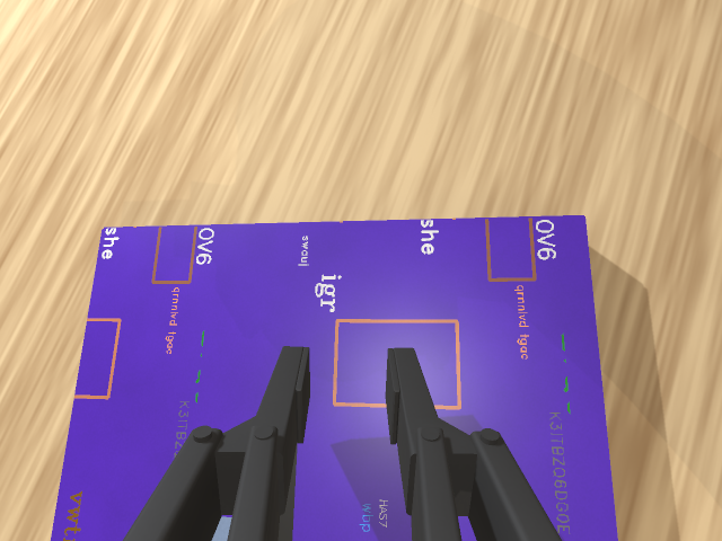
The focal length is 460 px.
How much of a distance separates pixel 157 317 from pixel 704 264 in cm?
23.1

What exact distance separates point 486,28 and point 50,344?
10.50 inches

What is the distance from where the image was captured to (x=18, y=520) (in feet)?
0.67

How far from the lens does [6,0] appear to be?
0.28 meters

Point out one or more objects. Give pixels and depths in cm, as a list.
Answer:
- book (349, 302): 18.5 cm

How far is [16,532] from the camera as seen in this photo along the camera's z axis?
0.665 ft

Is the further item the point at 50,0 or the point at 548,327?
the point at 50,0

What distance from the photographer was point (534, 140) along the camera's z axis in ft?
0.70

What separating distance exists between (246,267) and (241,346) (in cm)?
3.3

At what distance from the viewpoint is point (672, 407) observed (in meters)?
0.18

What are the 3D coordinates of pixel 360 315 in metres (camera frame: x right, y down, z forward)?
(0.000, 0.018, 0.183)

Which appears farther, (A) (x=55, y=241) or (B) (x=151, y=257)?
(A) (x=55, y=241)

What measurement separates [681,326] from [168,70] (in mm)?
279

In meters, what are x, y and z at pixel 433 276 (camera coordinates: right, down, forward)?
(0.029, 0.002, 0.183)

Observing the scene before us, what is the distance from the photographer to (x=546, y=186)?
0.21 metres

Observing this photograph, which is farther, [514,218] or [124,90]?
[124,90]

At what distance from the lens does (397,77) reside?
0.761 ft

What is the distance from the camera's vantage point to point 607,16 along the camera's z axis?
0.22 meters
